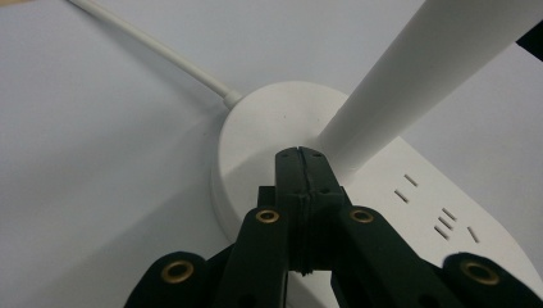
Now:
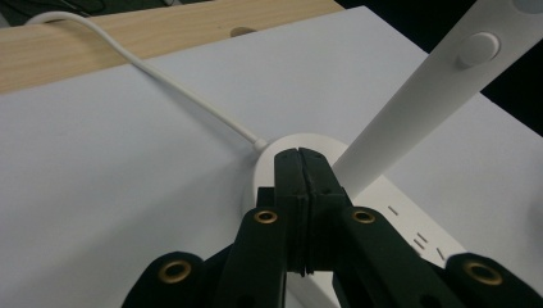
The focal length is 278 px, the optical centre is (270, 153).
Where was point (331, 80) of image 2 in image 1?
[328, 19]
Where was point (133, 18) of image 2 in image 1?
out of view
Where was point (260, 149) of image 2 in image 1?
[233, 103]
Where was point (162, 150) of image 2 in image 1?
[102, 112]
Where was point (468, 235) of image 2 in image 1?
[496, 203]
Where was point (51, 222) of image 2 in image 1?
out of view
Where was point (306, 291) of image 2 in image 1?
[296, 295]
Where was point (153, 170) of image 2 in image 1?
[88, 138]
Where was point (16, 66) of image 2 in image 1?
out of view
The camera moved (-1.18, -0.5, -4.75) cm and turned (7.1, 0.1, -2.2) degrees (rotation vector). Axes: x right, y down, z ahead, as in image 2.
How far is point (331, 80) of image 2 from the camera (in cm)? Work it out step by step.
In image 1: (328, 19)
Lens distortion: small
Without the rotation = (328, 19) rotated by (-7.1, -0.1, 2.2) degrees = (329, 61)
Shift in y = 61 - 80 = -19 px
Pixels from centre = 61 - 153 = -92 px
Depth = (focal length · move down - pixels from centre · move ahead) / shift = (278 · (-0.5) - (-92) · (-4.75)) / (-19) = (-139 - 437) / (-19) = -576 / (-19) = 30.3 cm
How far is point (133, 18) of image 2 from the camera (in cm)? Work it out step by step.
In image 1: out of view, so can't triangulate
Estimated depth ≈ 30.3 cm
